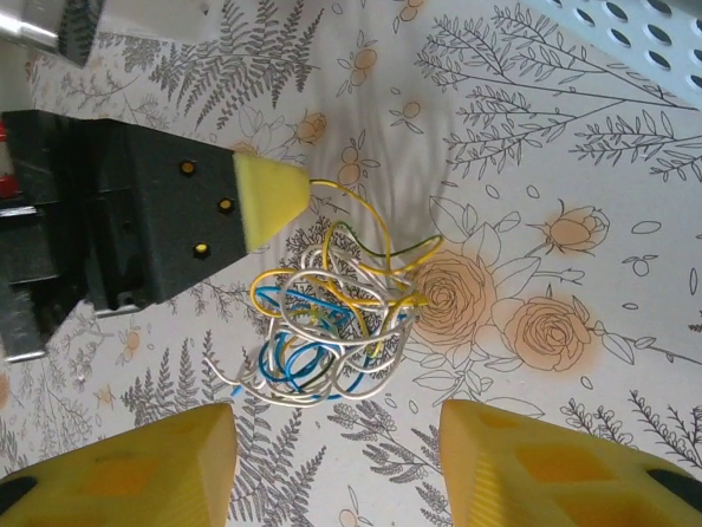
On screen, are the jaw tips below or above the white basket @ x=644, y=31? below
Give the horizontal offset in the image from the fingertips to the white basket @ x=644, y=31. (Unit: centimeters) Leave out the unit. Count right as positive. 9.1
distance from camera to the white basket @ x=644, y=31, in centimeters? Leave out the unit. 13.4
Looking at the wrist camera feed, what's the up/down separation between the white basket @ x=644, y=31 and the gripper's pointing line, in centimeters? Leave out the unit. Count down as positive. -7.3
